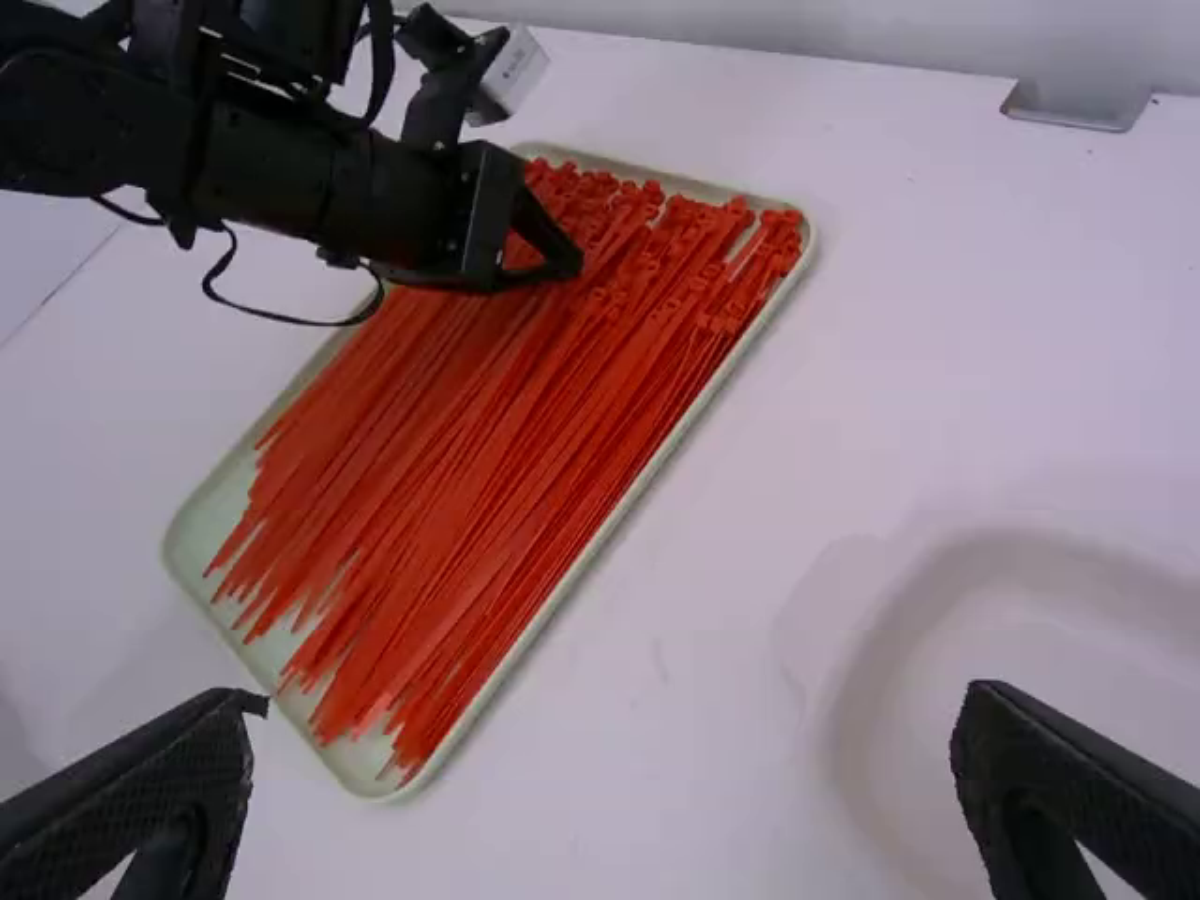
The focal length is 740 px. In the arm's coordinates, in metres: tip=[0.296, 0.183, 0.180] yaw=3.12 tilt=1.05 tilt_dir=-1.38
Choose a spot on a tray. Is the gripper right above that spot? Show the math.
Tray: pixel (190, 544)
Spot straight below the gripper: (815, 851)
Offset right in the image ≈ -0.354 m
Offset up in the image ≈ 0.177 m
Image right, in the arm's axes = (cos(yaw), sin(yaw)) = (cos(3.12), sin(3.12)) = (-1.000, 0.022)
Image up, in the arm's axes = (-sin(yaw), cos(yaw)) = (-0.022, -1.000)
Move = offset right × image right + offset up × image up = -0.354 × (-1.000, 0.022) + 0.177 × (-0.022, -1.000) = (0.350, -0.185) m
Target = tip + move = (0.296, 0.183) + (0.350, -0.185) = (0.646, -0.002) m
Length of the move = √(0.350² + (-0.185)²) = 0.396 m
Lined up (within 0.02 m)? 0.396 ≥ 0.02, so no
